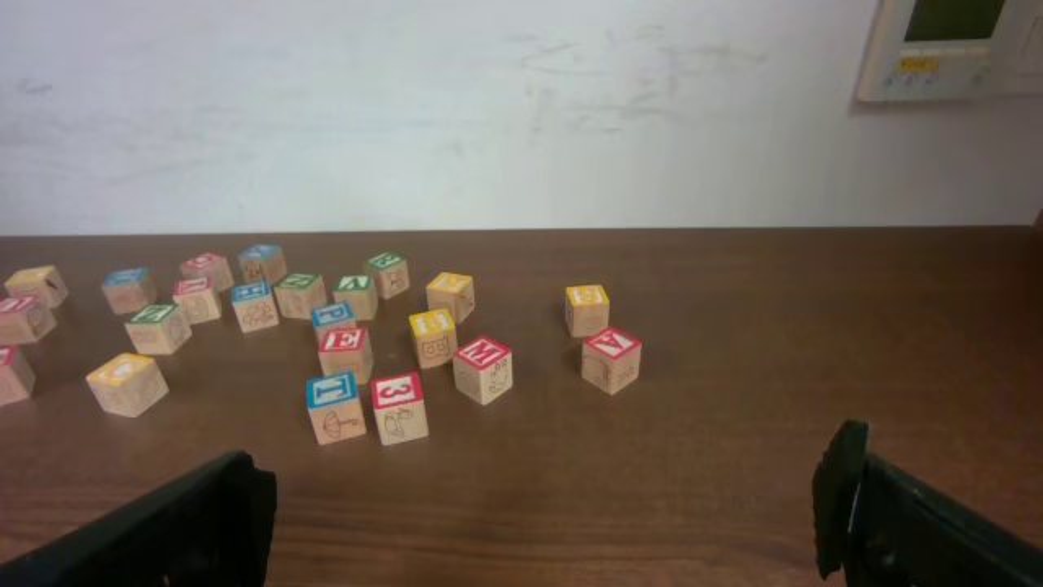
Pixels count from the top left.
If something were placed exactly halfway between the pale block at (610, 366) and the yellow block at (432, 323), would it appear to the left of the pale block at (610, 366)? yes
To move the yellow block at (432, 323) onto the spot of the pale block at (610, 366) by the shortest path, which way does it go in the image, left or right? right
